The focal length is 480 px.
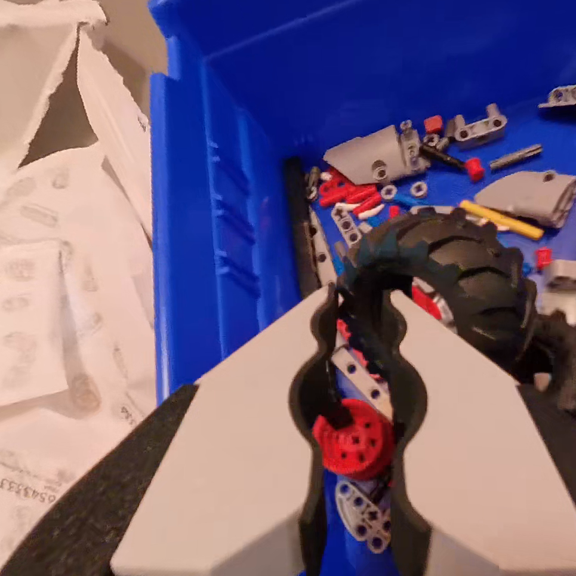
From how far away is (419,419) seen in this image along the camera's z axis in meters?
0.09

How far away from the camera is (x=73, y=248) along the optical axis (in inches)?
10.50

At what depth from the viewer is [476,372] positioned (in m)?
0.09

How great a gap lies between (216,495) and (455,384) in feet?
0.16

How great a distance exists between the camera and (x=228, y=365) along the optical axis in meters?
0.11

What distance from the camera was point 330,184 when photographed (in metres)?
0.26

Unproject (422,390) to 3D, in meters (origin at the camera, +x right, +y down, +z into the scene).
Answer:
(0.027, 0.021, 0.091)

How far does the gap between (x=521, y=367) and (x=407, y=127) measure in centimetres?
14.3

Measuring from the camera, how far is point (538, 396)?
85mm

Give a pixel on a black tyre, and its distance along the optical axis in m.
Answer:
(368, 268), 0.136 m

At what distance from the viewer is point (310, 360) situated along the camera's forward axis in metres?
0.10

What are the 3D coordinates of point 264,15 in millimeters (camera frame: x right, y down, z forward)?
(-5, -100, 199)

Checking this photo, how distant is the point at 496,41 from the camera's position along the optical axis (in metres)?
0.20
